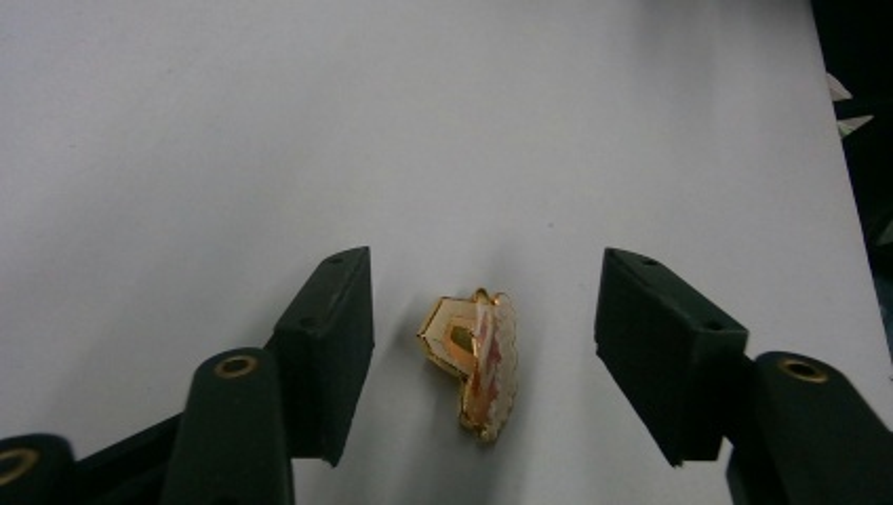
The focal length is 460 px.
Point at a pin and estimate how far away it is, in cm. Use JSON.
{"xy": [466, 331], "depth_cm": 11.5}
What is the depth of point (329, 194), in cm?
13.5
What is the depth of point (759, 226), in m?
0.174
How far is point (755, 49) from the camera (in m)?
0.232
